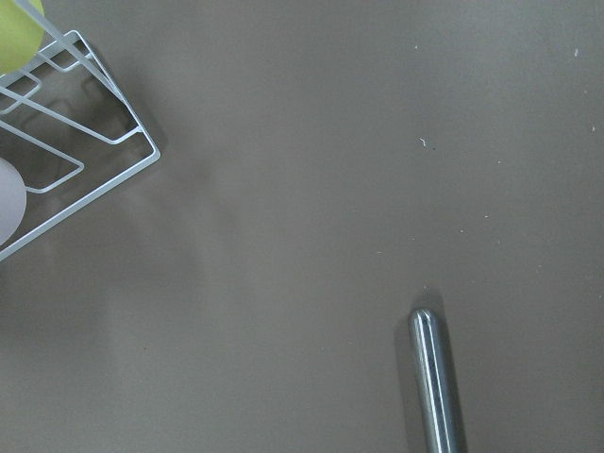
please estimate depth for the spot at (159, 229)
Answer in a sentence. Its depth is about 0.376 m.
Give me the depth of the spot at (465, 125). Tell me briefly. 0.389 m.
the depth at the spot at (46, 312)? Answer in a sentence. That's 0.369 m.
